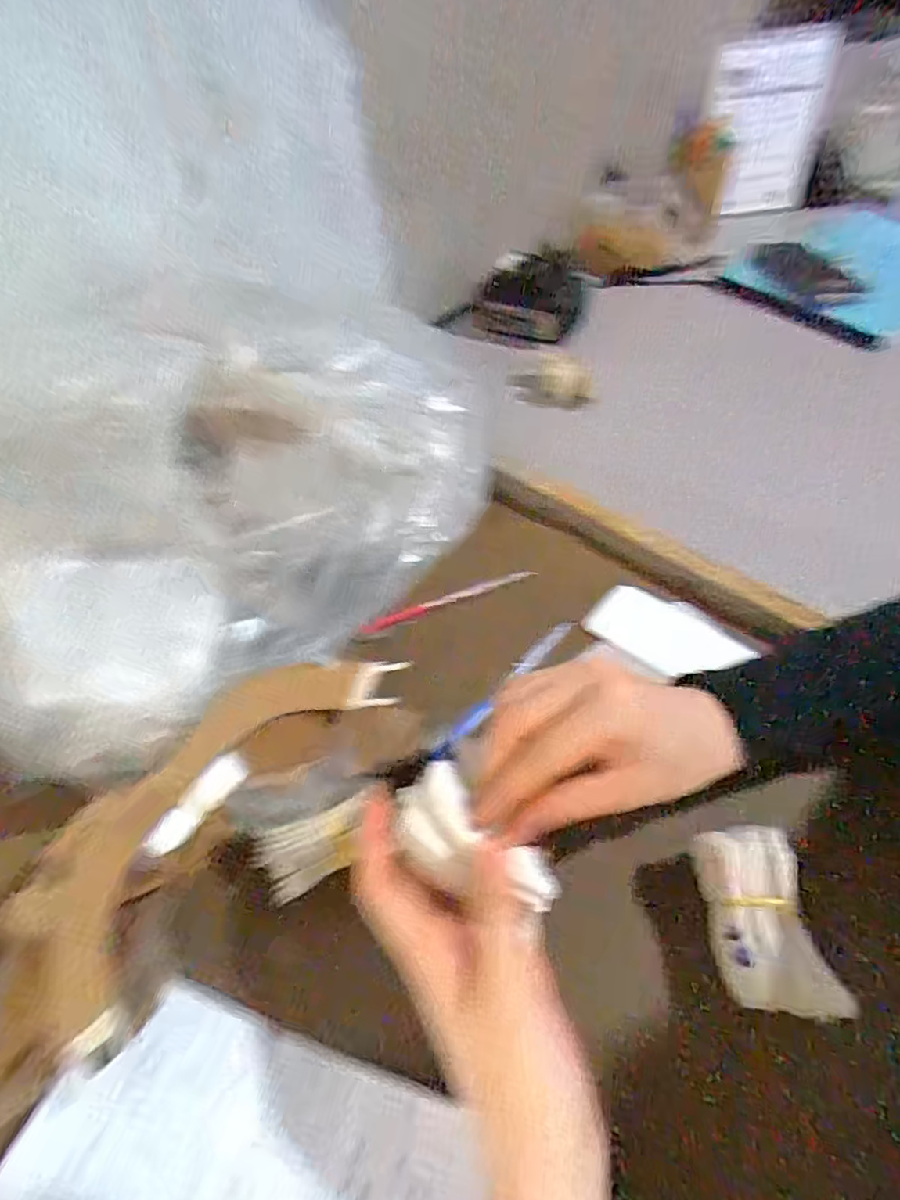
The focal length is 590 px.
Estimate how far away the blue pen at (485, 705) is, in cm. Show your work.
Opposite edges: (432, 761), (573, 622)
Actual size across the line of sight ≈ 13.1 cm
Size in pixels = √((573 − 432)² + (761 − 622)²) = 198 px
Depth = focal length × actual size ÷ size in pixels = 590 × 13.1 ÷ 198 = 39.0 cm
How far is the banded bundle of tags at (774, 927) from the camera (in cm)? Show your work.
Opposite edges: (733, 827), (816, 1021)
Actual size across the line of sight ≈ 9.9 cm
Size in pixels = √((816 − 733)² + (1021 − 827)²) = 211 px
Depth = focal length × actual size ÷ size in pixels = 590 × 9.9 ÷ 211 = 27.7 cm
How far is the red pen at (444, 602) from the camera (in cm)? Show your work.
Opposite edges: (360, 632), (532, 571)
Actual size across the line of sight ≈ 14.0 cm
Size in pixels = √((532 − 360)² + (632 − 571)²) = 182 px
Depth = focal length × actual size ÷ size in pixels = 590 × 14.0 ÷ 182 = 45.4 cm
